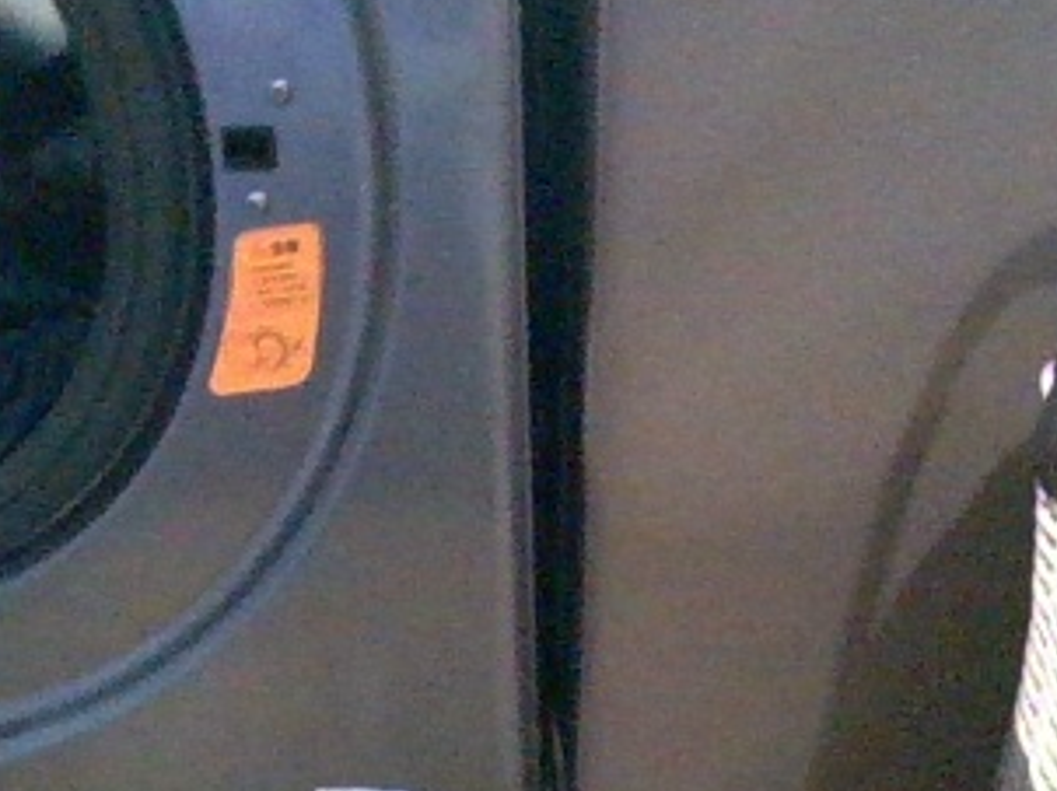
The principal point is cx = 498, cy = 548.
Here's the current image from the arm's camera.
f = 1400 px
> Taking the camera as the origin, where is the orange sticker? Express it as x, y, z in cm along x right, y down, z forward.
[-6.8, -5.7, 41.1]
